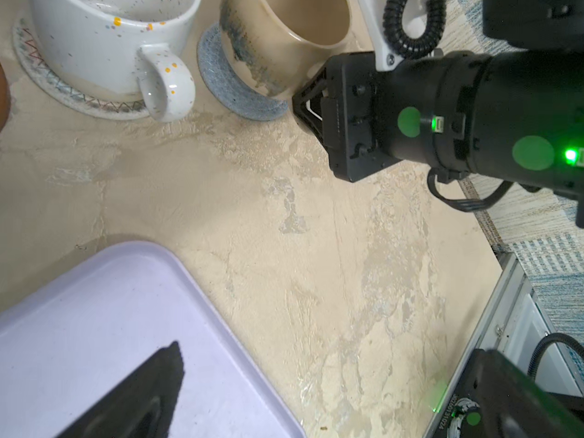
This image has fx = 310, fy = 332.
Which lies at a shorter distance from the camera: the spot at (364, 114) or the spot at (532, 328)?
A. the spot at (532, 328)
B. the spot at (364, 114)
B.
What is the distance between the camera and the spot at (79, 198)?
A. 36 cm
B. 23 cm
B.
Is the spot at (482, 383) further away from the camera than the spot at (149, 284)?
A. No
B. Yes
A.
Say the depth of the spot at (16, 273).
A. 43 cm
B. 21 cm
B.
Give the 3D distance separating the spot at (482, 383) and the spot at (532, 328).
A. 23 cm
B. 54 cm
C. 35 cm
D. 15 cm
B.
